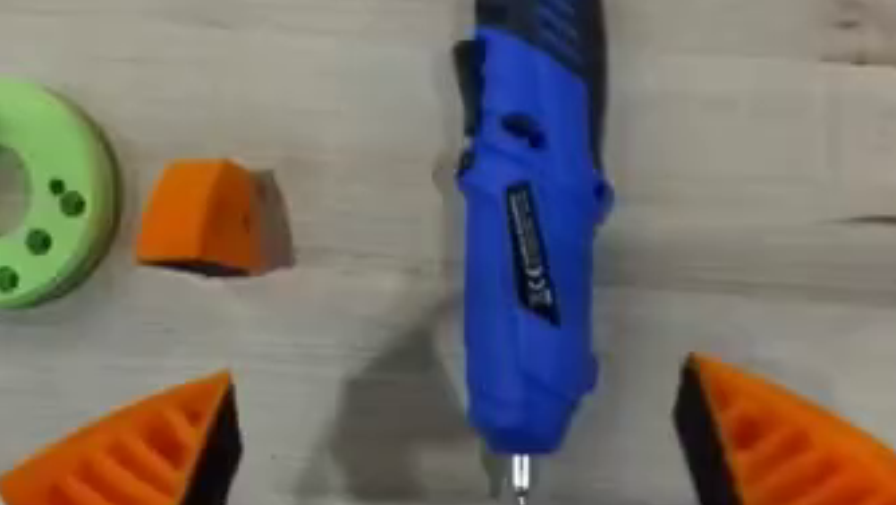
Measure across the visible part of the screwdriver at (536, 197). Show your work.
Physical span ≈ 5.4 cm
Endpoints: (462, 199), (610, 196)
Span in pixels = √((610 - 462)² + (199 - 196)²) = 148 px
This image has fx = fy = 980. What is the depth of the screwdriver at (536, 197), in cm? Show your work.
Distance = focal length · physical span / span in pixels = 980 · 5.4 / 148 = 35.8 cm
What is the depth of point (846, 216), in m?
0.379
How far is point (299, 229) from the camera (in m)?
0.387
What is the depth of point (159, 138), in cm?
38.9
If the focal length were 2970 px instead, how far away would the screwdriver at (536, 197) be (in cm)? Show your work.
Distance = focal length · physical span / span in pixels = 2970 · 5.4 / 148 = 108.4 cm
